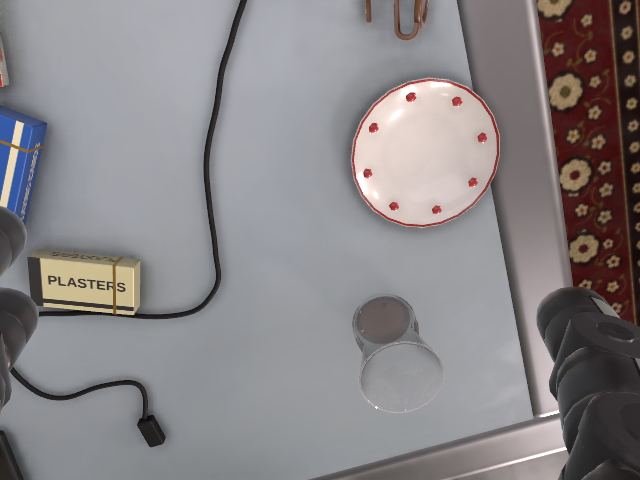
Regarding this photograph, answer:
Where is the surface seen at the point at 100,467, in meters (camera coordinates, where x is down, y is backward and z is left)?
(0.206, -0.434, 0.199)

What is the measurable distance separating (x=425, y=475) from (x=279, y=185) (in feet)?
1.02

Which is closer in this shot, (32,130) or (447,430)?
(32,130)

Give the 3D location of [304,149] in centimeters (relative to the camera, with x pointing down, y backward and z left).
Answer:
(-6.4, -34.0, 1.1)

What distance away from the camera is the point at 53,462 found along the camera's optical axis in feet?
1.41

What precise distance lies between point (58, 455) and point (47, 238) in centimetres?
20.9

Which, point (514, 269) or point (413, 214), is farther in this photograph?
point (514, 269)

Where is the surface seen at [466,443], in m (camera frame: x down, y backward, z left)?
(0.188, -0.441, -0.135)

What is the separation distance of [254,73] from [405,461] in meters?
0.36

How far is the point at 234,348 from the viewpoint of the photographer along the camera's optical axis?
39.5 cm

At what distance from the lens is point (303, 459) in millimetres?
441

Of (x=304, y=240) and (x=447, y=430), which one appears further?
(x=447, y=430)

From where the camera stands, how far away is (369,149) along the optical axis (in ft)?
1.09

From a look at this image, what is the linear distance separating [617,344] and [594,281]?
100.3cm

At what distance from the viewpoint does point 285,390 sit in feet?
1.35

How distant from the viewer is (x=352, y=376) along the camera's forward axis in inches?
16.15

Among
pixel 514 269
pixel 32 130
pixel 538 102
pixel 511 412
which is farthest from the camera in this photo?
pixel 511 412

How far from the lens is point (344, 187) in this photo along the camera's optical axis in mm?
351

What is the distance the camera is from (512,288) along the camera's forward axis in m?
0.39

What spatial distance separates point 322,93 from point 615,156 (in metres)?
0.78

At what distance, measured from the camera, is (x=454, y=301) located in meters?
0.39

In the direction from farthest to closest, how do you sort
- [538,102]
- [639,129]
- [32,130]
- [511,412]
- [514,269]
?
[639,129] > [511,412] > [514,269] > [538,102] > [32,130]
